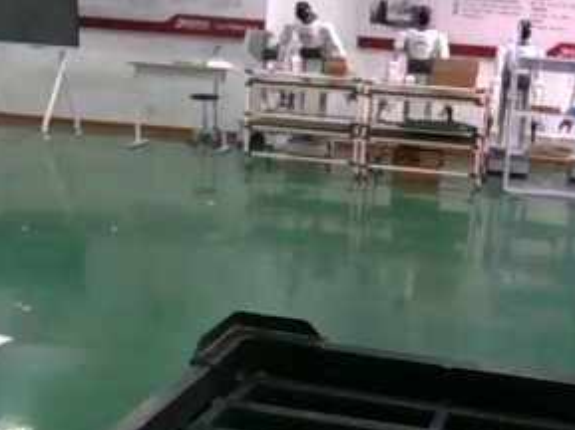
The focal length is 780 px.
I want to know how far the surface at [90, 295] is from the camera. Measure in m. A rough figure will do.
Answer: 3.5 m
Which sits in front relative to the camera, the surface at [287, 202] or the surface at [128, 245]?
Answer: the surface at [128, 245]
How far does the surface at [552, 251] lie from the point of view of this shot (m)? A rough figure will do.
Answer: 4.5 m
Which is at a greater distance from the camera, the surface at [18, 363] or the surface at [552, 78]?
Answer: the surface at [552, 78]
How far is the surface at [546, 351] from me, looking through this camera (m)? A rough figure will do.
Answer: 3.0 m
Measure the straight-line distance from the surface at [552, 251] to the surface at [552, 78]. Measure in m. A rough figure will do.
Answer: 2.2 m
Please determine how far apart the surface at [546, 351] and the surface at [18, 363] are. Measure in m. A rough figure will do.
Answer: 1.9 m
